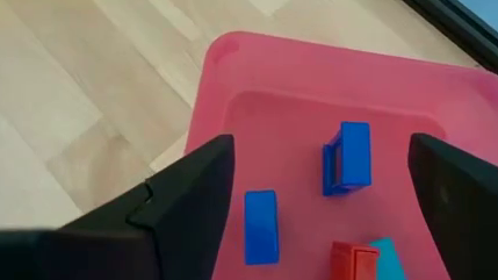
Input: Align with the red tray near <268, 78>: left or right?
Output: left
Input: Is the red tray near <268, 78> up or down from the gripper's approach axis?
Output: down
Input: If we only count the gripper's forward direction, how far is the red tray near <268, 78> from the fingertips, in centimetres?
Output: 16 centimetres
